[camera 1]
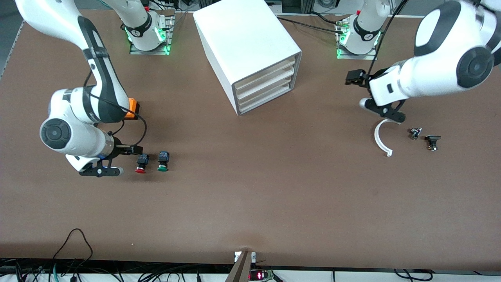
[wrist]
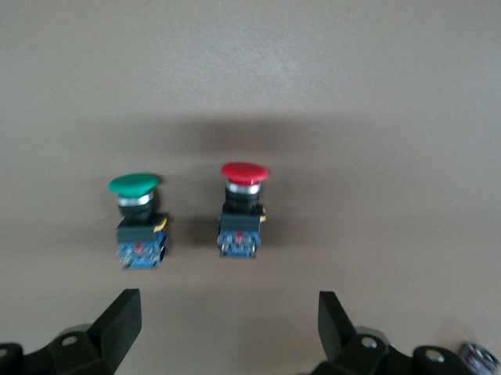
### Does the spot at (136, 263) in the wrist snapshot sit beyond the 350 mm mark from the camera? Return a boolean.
False

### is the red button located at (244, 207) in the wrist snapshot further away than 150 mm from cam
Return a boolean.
True

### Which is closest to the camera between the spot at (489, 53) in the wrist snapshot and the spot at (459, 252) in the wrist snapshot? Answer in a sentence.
The spot at (489, 53) in the wrist snapshot and the spot at (459, 252) in the wrist snapshot differ in depth, and the closer of them is the spot at (489, 53) in the wrist snapshot.

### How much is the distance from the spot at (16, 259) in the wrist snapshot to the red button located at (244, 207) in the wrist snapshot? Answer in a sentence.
The vector from the spot at (16, 259) in the wrist snapshot to the red button located at (244, 207) in the wrist snapshot has a length of 229 mm.

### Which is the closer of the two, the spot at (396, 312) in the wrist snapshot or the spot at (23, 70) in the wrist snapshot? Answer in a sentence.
For the spot at (396, 312) in the wrist snapshot versus the spot at (23, 70) in the wrist snapshot, closer to the camera is the spot at (23, 70) in the wrist snapshot.

